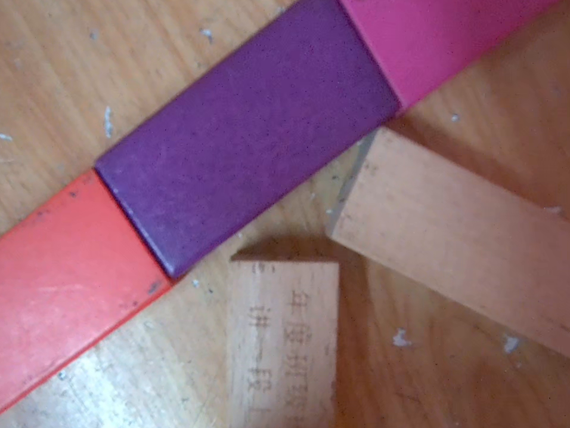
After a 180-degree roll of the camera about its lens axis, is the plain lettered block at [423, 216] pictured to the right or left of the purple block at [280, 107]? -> Left
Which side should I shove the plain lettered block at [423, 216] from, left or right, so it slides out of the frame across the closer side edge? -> Left
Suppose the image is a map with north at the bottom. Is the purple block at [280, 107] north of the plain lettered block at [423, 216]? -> No
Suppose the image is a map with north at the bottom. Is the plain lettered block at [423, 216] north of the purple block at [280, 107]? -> Yes
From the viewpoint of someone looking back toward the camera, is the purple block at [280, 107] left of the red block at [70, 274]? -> Yes
